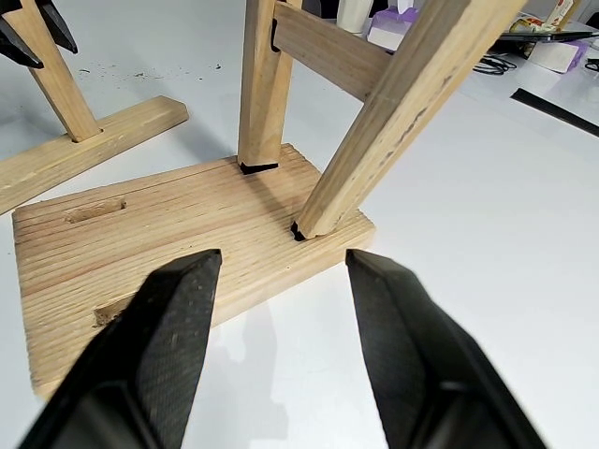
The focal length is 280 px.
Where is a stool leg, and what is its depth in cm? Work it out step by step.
Position in the image: (54, 79)
Endpoints: (34, 79), (64, 64)
Apparent size = √((64 − 34)² + (79 − 64)²) = 34 px
True size ≈ 2.5 cm
Distance = focal length × true size / apparent size = 280 × 2.5 / 34 = 20.6 cm
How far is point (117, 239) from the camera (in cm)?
18.1
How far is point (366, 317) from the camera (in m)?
0.09
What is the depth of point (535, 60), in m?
0.64
